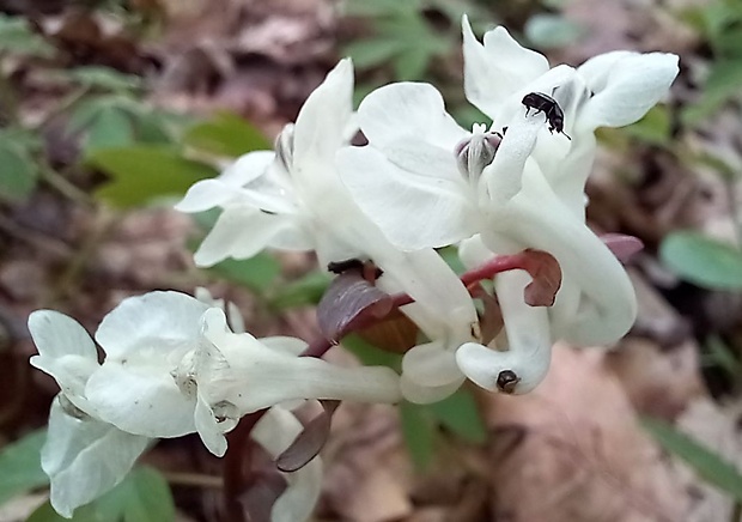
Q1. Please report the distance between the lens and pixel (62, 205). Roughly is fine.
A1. 8in.

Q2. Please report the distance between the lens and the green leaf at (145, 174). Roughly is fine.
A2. 6in.

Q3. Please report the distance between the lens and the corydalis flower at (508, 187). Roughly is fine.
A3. 4in.

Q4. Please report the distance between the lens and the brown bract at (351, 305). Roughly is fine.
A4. 4in.

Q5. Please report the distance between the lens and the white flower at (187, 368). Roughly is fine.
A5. 4in.

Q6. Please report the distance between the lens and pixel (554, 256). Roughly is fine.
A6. 4in.

